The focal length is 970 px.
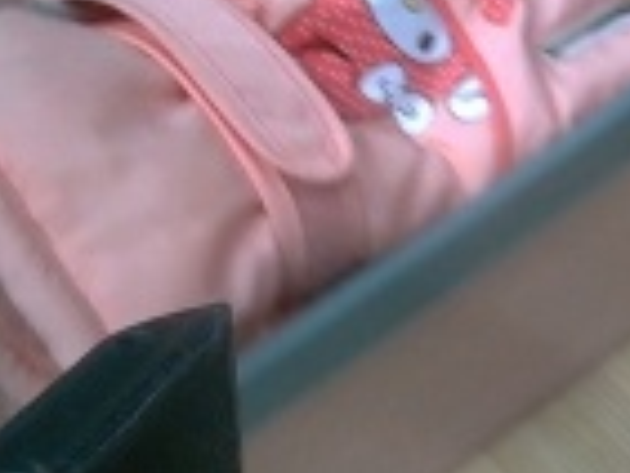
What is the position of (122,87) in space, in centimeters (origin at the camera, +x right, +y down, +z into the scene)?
(-3.6, -2.9, 20.5)

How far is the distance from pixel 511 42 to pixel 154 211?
0.289ft

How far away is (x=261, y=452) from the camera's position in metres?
0.189

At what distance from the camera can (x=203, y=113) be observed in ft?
0.665

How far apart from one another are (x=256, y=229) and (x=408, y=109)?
47mm

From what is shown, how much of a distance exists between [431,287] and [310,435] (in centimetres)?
4.0

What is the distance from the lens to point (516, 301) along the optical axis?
20.0cm

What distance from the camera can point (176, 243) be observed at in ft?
0.634

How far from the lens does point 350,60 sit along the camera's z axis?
0.224 metres

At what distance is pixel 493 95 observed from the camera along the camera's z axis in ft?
0.713

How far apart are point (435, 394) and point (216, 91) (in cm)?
7.7

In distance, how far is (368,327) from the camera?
0.176m

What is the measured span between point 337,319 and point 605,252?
0.069 m

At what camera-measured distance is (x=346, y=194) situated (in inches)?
7.99

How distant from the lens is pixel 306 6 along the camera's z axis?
0.750ft

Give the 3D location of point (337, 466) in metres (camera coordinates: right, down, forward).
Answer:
(0.005, 0.049, 0.207)

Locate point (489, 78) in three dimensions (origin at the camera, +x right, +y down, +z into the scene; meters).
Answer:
(0.040, -0.036, 0.219)
